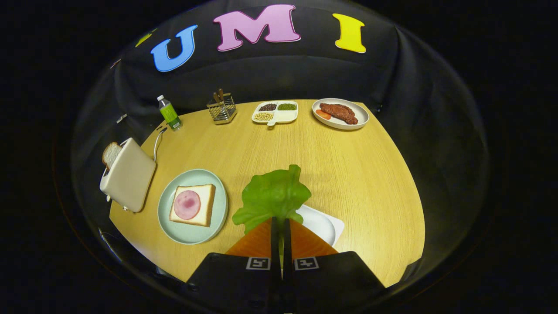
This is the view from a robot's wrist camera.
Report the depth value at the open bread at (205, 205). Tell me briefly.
The open bread at (205, 205) lies at roughly 243 mm from the camera.
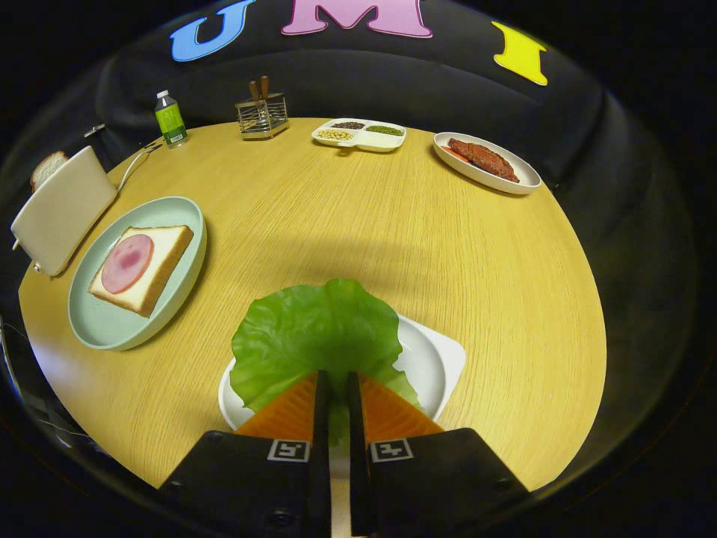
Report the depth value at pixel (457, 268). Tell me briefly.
Pixel (457, 268) lies at roughly 220 mm from the camera.
